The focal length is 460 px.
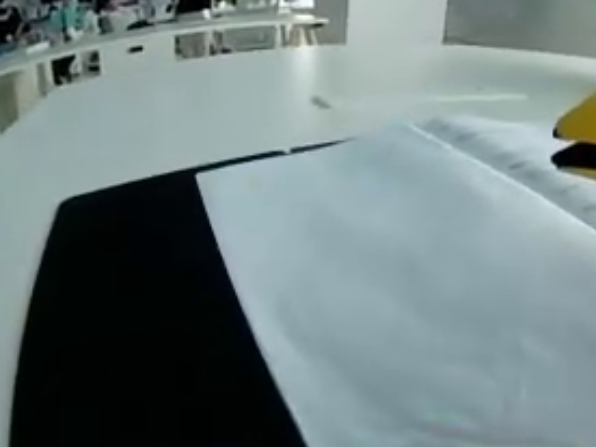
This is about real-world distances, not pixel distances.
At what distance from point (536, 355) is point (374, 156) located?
0.21 meters

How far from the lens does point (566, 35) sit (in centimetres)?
243.3

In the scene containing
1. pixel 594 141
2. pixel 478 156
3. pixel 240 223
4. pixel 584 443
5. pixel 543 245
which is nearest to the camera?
pixel 584 443

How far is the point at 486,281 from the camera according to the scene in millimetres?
188

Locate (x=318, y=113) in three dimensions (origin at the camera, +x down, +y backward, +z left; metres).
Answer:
(-0.115, -0.471, -0.018)

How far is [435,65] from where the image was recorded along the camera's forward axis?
76.9 cm

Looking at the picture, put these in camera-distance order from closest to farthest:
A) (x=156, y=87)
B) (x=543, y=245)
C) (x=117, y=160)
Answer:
(x=543, y=245) < (x=117, y=160) < (x=156, y=87)

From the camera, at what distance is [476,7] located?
3.11 m

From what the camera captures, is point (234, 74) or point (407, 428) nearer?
point (407, 428)

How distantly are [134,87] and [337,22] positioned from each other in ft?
7.82

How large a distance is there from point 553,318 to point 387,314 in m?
0.07

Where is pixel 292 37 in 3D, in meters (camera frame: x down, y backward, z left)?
(-1.410, -3.299, 0.105)

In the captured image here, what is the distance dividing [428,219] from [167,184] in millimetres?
189

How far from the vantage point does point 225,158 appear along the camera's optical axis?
36.4cm

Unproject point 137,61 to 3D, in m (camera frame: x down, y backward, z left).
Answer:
(-0.814, -2.134, 0.862)

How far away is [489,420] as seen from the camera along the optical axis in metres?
0.13

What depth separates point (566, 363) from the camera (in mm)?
140

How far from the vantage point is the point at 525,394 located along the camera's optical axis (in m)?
0.13

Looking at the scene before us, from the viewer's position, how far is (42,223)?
294 mm

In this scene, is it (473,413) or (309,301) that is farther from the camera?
(309,301)

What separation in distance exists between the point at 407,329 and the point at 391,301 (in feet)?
0.06

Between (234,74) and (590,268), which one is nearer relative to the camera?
(590,268)

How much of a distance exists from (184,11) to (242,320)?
15.339ft
